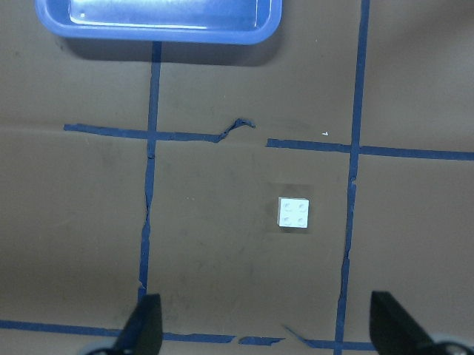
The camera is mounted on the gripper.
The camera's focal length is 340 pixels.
tool tip to the blue tray at pixel column 206, row 21	33.8 cm
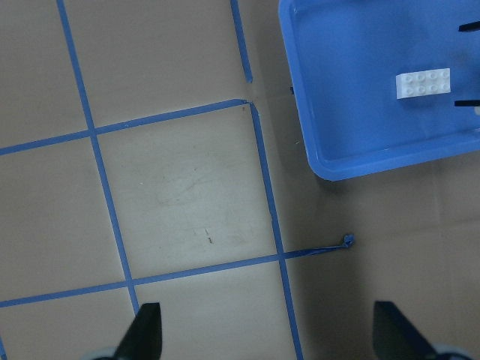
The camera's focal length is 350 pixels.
tool tip to the blue tray at pixel column 349, row 46	42.6 cm
